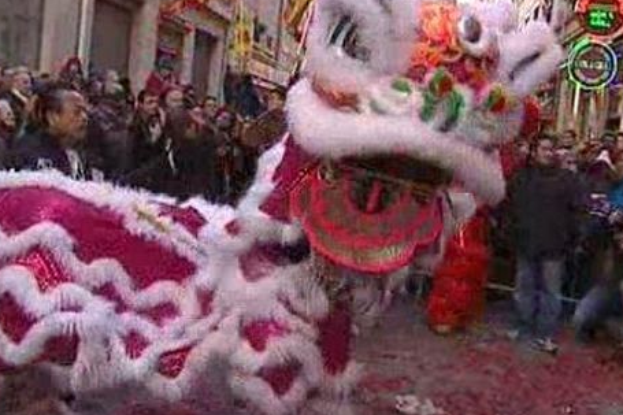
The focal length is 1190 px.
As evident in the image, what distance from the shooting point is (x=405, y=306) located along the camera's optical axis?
9.20m

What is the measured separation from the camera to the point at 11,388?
13.6ft

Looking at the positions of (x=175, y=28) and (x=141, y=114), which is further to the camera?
(x=141, y=114)

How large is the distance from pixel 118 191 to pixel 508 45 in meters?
1.39

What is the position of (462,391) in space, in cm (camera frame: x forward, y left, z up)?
(657, -83, -101)

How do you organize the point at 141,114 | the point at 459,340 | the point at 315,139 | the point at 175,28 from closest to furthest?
the point at 315,139 → the point at 175,28 → the point at 141,114 → the point at 459,340

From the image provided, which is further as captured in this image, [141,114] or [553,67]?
[141,114]

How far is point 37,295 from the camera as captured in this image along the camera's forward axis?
12.0 ft

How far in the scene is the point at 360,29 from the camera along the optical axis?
3.41 metres

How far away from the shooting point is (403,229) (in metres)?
3.54

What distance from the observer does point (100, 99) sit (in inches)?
240

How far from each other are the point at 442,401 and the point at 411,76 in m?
3.21

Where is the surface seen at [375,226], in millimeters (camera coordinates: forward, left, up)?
(3532, -191, -57)

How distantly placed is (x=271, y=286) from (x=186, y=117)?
3409 millimetres

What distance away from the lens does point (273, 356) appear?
3.56 meters

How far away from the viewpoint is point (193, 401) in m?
5.10

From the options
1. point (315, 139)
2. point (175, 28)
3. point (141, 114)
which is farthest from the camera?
point (141, 114)

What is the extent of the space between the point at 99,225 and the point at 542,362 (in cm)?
463

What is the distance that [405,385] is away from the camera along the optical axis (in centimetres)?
650

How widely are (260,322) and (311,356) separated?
0.62 feet

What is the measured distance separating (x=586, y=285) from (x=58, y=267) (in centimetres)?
650

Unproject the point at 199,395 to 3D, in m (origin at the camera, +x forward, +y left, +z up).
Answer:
(4.47, 0.42, -0.71)
